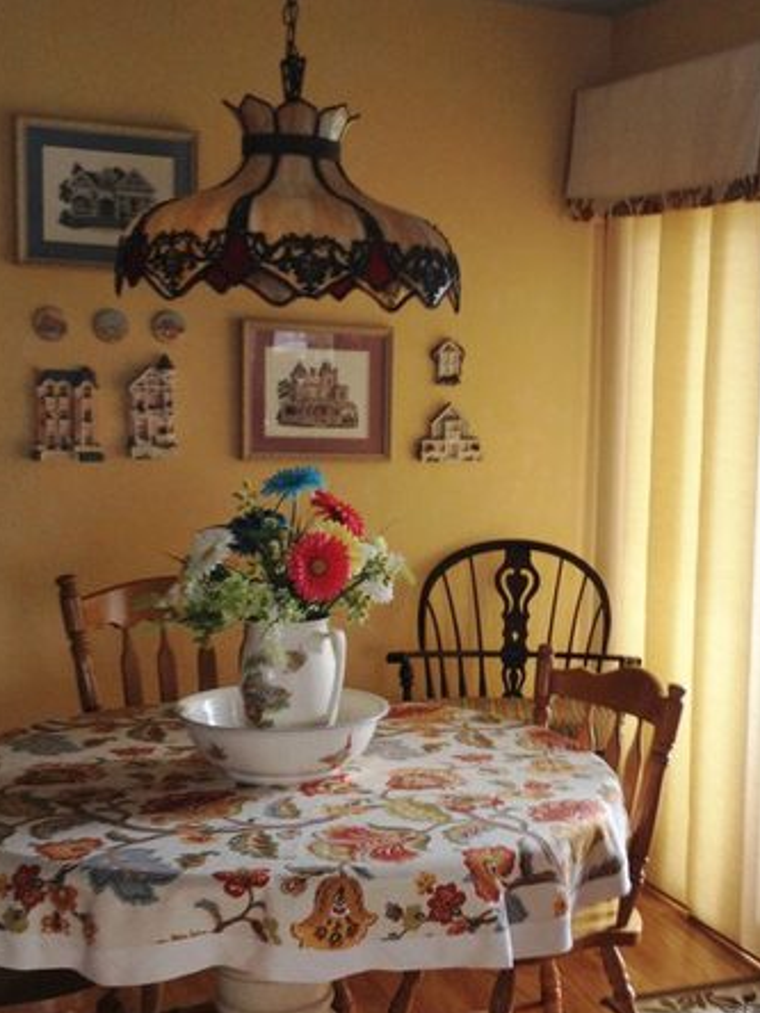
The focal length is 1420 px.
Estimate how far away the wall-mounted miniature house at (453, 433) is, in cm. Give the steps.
Edges: (415, 448), (482, 448)
Physical size ≈ 19.2 cm
Size in pixels = 482 - 415 = 67 px
Distance from the camera = focal length * physical size / size in pixels = 1420 * 19.2 / 67 = 406.9 cm
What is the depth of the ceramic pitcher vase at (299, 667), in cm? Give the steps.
Edges: (292, 622), (292, 728)
Physical size ≈ 17.9 cm
Size in pixels = 728 - 622 = 106 px
Distance from the camera = focal length * physical size / size in pixels = 1420 * 17.9 / 106 = 239.8 cm
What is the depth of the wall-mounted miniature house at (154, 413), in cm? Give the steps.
Edges: (150, 360), (152, 458)
Physical size ≈ 25.6 cm
Size in pixels = sqrt((152 - 150)^2 + (458 - 360)^2) = 98 px
Distance from the camera = focal length * physical size / size in pixels = 1420 * 25.6 / 98 = 370.9 cm
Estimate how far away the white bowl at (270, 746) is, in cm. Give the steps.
Edges: (178, 708), (387, 713)
Physical size ≈ 35.3 cm
Size in pixels = sqrt((387 - 178)^2 + (713 - 708)^2) = 209 px
Distance from the camera = focal length * physical size / size in pixels = 1420 * 35.3 / 209 = 239.8 cm
